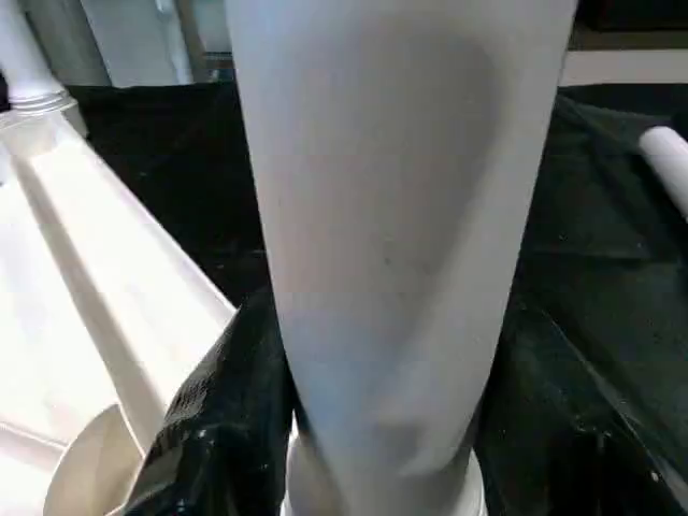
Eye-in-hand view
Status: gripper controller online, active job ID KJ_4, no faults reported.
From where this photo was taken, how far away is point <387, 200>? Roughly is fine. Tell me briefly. It's roughly 5 cm from the lens.
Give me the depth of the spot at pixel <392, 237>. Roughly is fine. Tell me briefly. The camera is 5 cm from the spot at pixel <392, 237>.
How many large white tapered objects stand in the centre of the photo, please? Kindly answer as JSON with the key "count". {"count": 1}
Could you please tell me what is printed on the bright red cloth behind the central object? The cloth-like material behind the central object is actually black, not red, and no print is visible on it.
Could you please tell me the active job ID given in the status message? The active job ID is KJ_4.
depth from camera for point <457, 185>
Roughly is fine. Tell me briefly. Depth: 5 cm.
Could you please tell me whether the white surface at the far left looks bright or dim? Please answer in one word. Bright
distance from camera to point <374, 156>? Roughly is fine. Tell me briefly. The camera is 5 cm from point <374, 156>.
